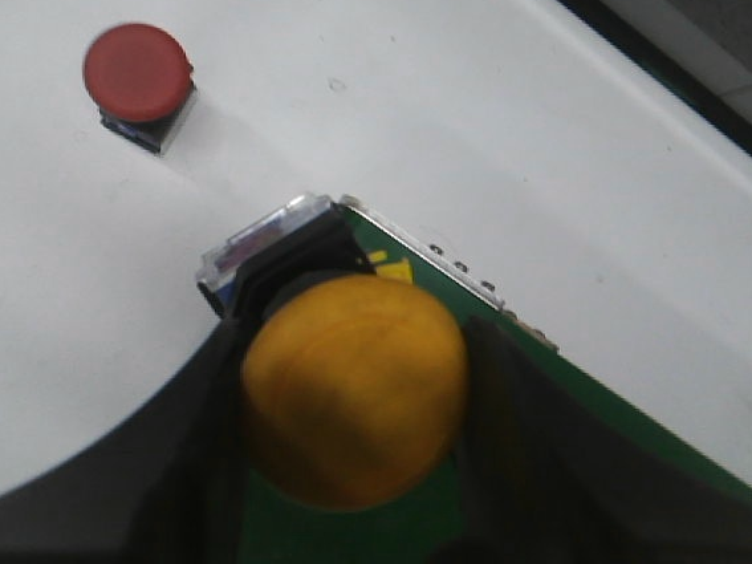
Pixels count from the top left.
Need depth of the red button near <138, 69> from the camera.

Roughly 0.245 meters

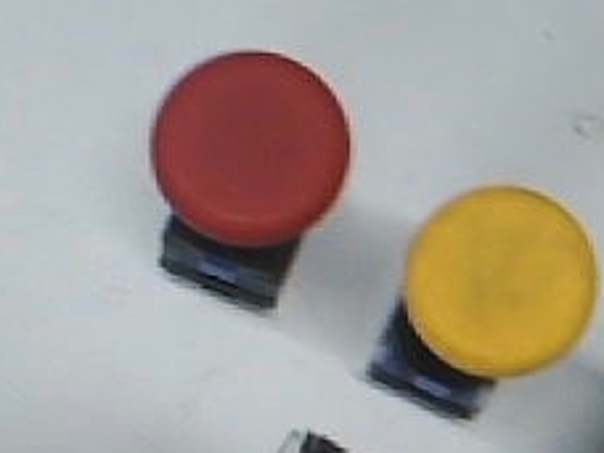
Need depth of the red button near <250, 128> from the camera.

Roughly 0.248 meters

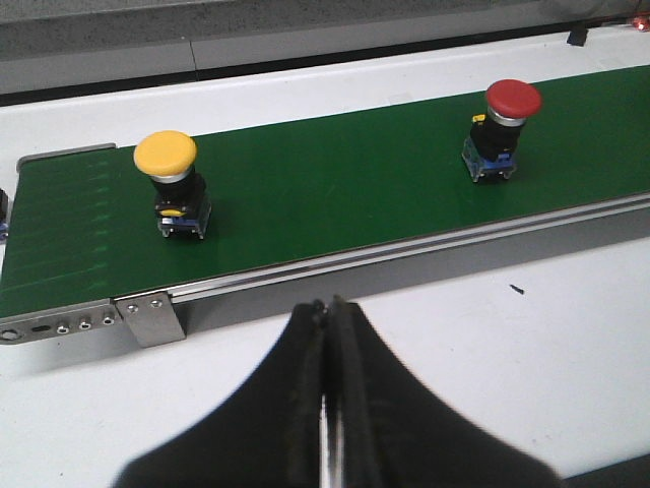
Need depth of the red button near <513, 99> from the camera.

Roughly 0.344 meters

